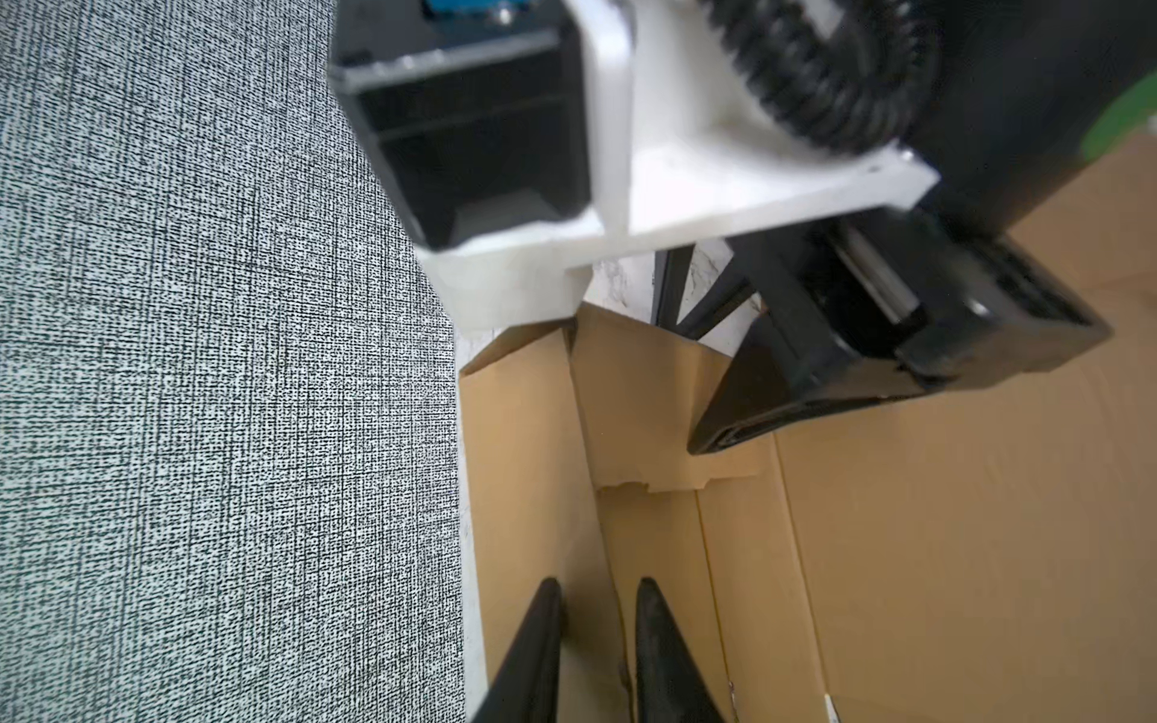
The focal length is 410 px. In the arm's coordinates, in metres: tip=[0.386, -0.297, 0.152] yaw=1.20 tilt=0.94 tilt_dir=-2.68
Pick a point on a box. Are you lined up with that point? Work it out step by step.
Box: at (906, 561)
Going straight down, the gripper lands at: (591, 605)
Gap right in the image ≈ 0.039 m
Gap up in the image ≈ -0.015 m, after correcting for the viewing angle (in raw pixels, the point is above the landing spot)
Image right, in the arm's axes = (cos(yaw), sin(yaw)) = (cos(1.20), sin(1.20)) = (0.362, 0.932)
Image up, in the arm's axes = (-sin(yaw), cos(yaw)) = (-0.932, 0.362)
Move = gap right × image right + gap up × image up = 0.039 × (0.362, 0.932) + (-0.015) × (-0.932, 0.362) = (0.028, 0.031) m
New position = tip + move = (0.386, -0.297) + (0.028, 0.031) = (0.414, -0.266) m
Length of the move = √(0.028² + 0.031²) = 0.042 m
Lined up (within 0.02 m)? 0.042 ≥ 0.02, so no
